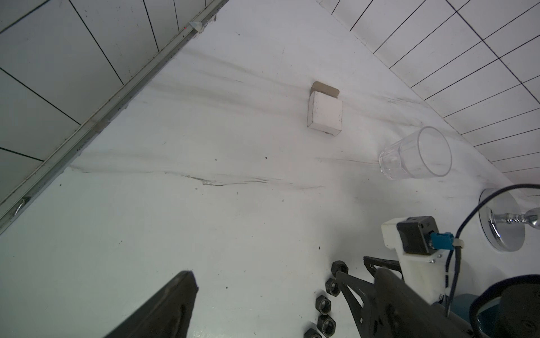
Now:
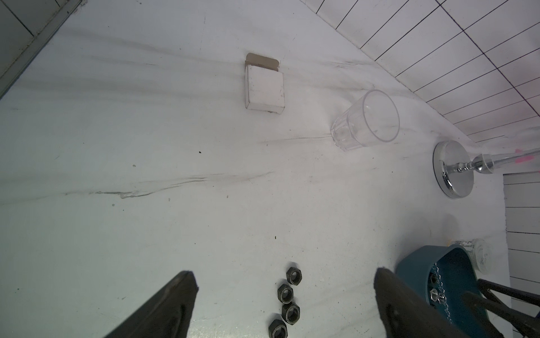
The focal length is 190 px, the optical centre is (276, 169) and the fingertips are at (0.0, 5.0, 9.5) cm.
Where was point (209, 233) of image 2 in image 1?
[263, 230]
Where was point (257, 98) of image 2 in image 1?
[319, 120]
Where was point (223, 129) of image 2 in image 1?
[286, 141]
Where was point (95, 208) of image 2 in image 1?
[182, 188]
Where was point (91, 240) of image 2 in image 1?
[175, 214]
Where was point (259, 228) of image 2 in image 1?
[305, 235]
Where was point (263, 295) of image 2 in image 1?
[302, 300]
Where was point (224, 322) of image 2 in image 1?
[265, 317]
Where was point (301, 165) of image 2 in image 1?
[349, 185]
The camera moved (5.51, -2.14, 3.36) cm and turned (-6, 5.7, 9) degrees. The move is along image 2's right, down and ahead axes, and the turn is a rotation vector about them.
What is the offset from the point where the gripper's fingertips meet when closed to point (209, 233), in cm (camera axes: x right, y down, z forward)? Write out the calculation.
Same point in image 1: (263, 230)
Lens distortion: small
Without the rotation = (263, 230) rotated by (6, -5.7, -9) degrees = (253, 212)
Parallax in x = 253 - 209 = 44 px
Pixels from centre = 253 - 276 = -23 px
Depth = (focal length * move right - pixels from centre * move ahead) / parallax = (190 * 5.51 - (-23) * 3.36) / 44 = (1046.9 - (-77.28)) / 44 = 1124.18 / 44 = 25.5 cm
Right of the camera ~ -9.0 cm
Down from the camera ~ 8.0 cm
Offset = (right, down, depth) - fingertips = (-9.0, 8.0, 25.5) - (0.0, 5.0, 9.5) = (-9.0, 3.0, 16.0) cm
Is that point where the fingertips would close? no
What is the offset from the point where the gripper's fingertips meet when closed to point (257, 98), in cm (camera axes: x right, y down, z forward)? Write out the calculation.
Same point in image 1: (319, 120)
Lens distortion: small
Without the rotation = (319, 120) rotated by (6, -5.7, -9) degrees = (291, 94)
Parallax in x = 291 - 257 = 34 px
Pixels from centre = 291 - 276 = 15 px
Depth = (focal length * move right - pixels from centre * move ahead) / parallax = (190 * 5.51 - 15 * 3.36) / 34 = (1046.9 - 50.4) / 34 = 996.5 / 34 = 29.3 cm
Right of the camera ~ -3.0 cm
Down from the camera ~ -10.3 cm
Offset = (right, down, depth) - fingertips = (-3.0, -10.3, 29.3) - (0.0, 5.0, 9.5) = (-3.0, -15.3, 19.8) cm
Is that point where the fingertips would close? no
